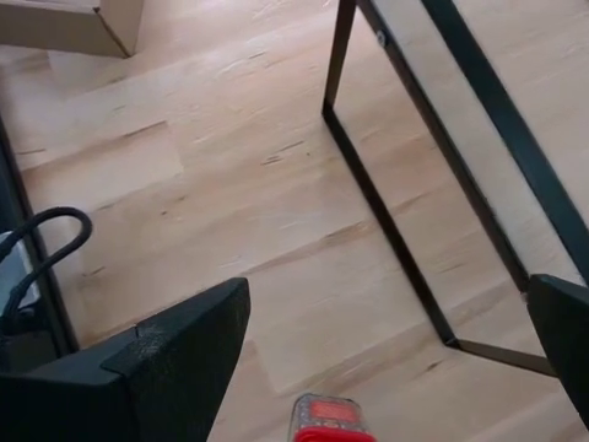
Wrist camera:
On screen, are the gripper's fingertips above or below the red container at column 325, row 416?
Above

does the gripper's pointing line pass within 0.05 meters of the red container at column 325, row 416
No

